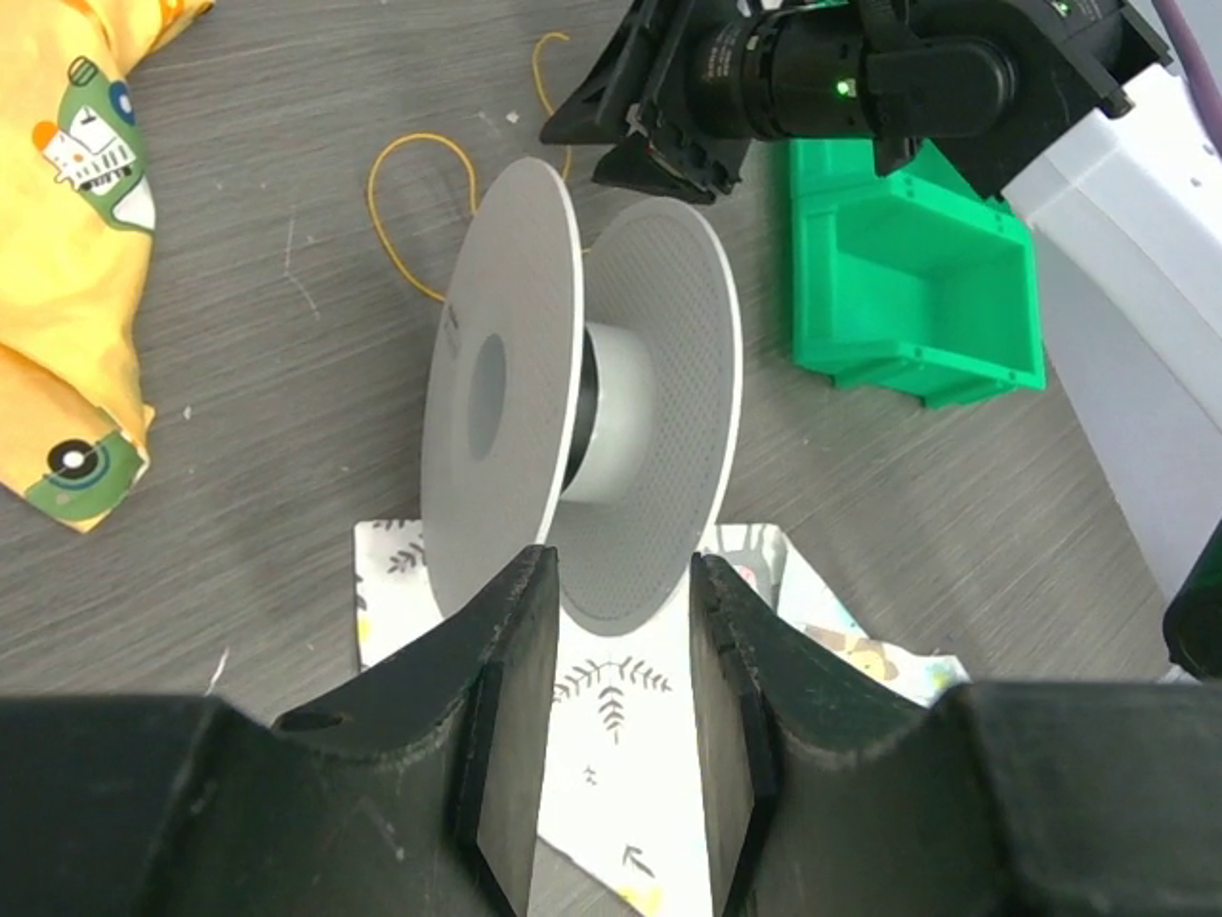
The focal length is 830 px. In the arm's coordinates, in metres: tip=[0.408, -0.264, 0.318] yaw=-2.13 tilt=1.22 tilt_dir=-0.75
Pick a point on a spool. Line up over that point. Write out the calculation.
Spool: pixel (619, 381)
Where the gripper would land: (345, 661)
Gap right in the picture ~ 0.073 m
Gap up in the picture ~ 0.104 m
Picture right, in the arm's axes = (cos(yaw), sin(yaw)) = (cos(-2.13), sin(-2.13)) = (-0.531, -0.848)
Picture up, in the arm's axes = (-sin(yaw), cos(yaw)) = (0.848, -0.531)
Move = gap right * picture right + gap up * picture up = 0.073 * (-0.531, -0.848) + 0.104 * (0.848, -0.531) = (0.049, -0.117) m
Goal = tip + move = (0.408, -0.264) + (0.049, -0.117) = (0.457, -0.381) m
Distance to move = sqrt(0.049**2 + (-0.117)**2) = 0.127 m
Already lined up (within 0.02 m)? 0.127 >= 0.02, so no
